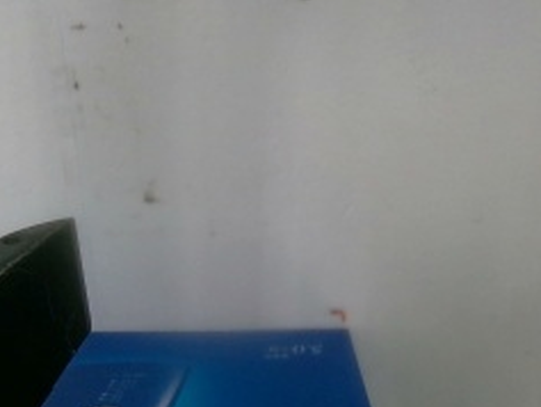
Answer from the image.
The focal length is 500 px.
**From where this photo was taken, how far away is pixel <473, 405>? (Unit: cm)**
32.0cm

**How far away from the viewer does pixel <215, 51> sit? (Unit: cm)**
28.2cm

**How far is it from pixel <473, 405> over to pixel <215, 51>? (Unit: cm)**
27.7cm

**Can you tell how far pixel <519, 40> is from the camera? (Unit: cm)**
27.7cm

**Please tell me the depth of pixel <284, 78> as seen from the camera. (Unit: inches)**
11.2in

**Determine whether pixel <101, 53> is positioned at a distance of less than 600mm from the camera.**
Yes

